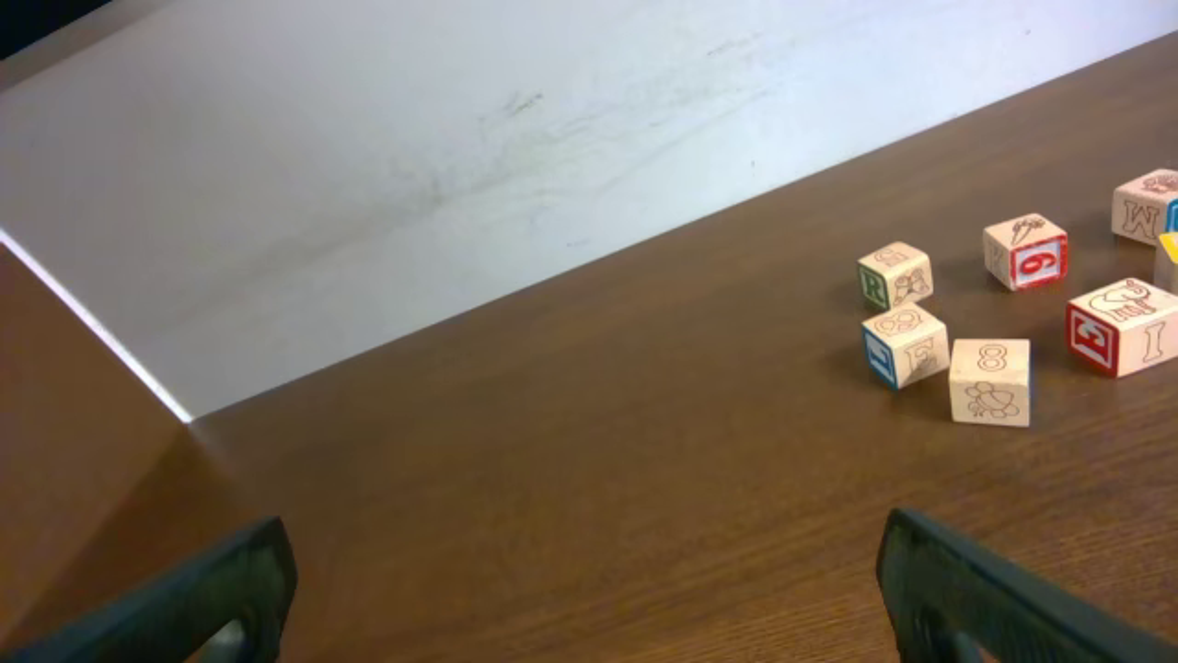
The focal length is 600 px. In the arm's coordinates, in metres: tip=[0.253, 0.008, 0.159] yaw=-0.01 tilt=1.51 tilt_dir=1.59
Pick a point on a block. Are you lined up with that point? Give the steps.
Block: pixel (1123, 319)
Where the gripper would land, going straight down: below the image
Error right in the image ≈ 0.204 m
Error up in the image ≈ 0.168 m
Image right, in the arm's axes = (cos(yaw), sin(yaw)) = (cos(-0.01), sin(-0.01)) = (1.000, -0.010)
Image up, in the arm's axes = (-sin(yaw), cos(yaw)) = (0.010, 1.000)
Move = error right × image right + error up × image up = 0.204 × (1.000, -0.010) + 0.168 × (0.010, 1.000) = (0.206, 0.166) m
Target = tip + move = (0.253, 0.008) + (0.206, 0.166) = (0.459, 0.174) m
Length of the move = √(0.206² + 0.166²) = 0.265 m
Lined up (within 0.02 m)? 0.265 ≥ 0.02, so no
